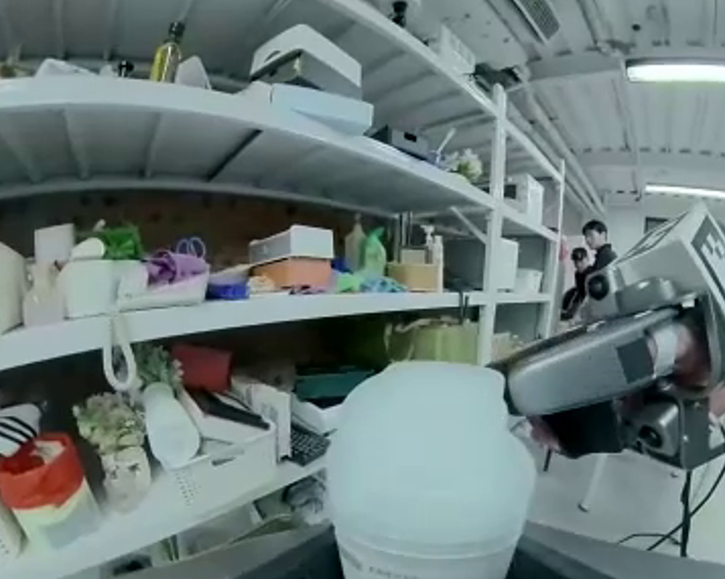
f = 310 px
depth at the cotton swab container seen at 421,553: 54 mm
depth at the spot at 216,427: 575 mm
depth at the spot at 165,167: 935 mm
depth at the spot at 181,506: 534 mm
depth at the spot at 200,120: 650 mm
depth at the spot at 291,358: 1407 mm
